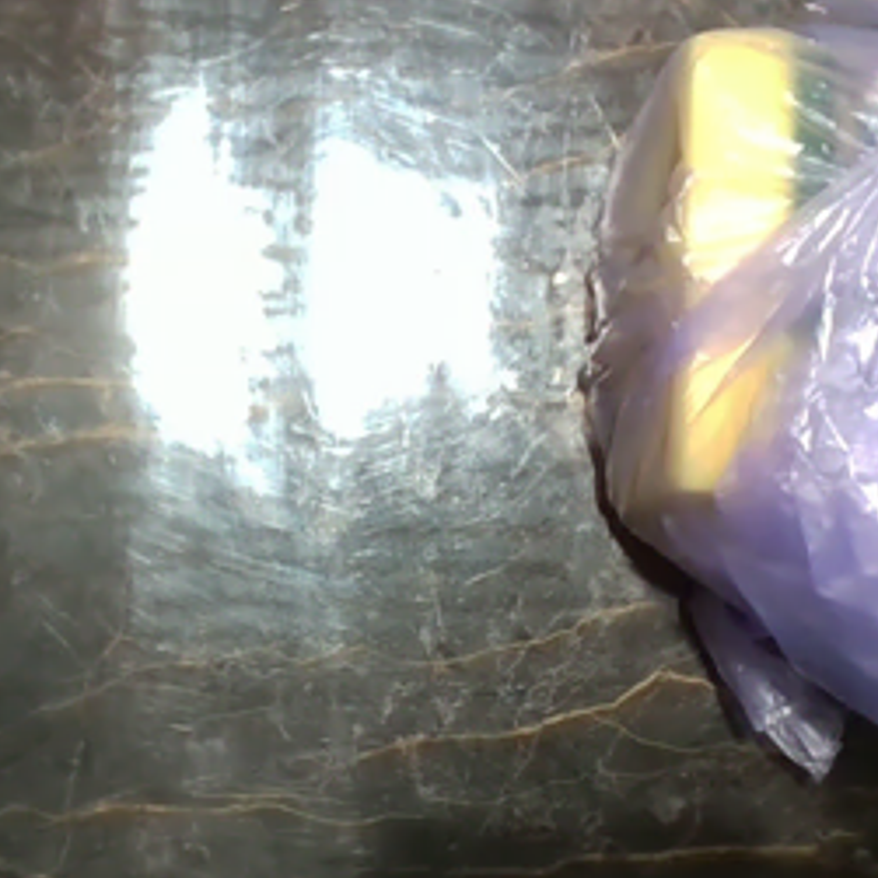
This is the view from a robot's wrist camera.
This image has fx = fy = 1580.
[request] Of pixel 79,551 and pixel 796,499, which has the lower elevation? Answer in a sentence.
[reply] Pixel 79,551 is lower.
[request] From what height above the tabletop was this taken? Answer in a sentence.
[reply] It's 42.3 centimeters up.
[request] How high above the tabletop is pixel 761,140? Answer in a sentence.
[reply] Its height is 8.8 centimeters.
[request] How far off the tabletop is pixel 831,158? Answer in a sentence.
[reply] Its height is 9.6 centimeters.
